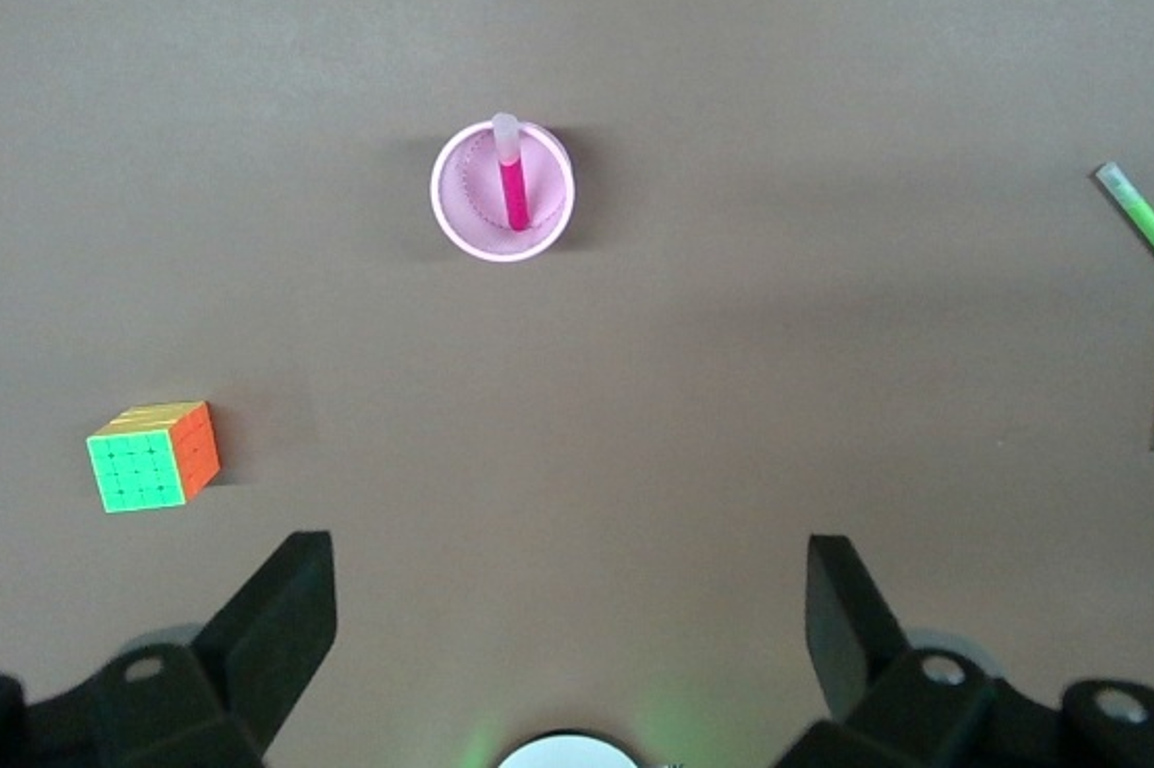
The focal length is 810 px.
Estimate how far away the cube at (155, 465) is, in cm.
61.6
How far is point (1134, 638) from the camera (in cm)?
70.4
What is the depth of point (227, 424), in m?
0.63
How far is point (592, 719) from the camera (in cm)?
70.3
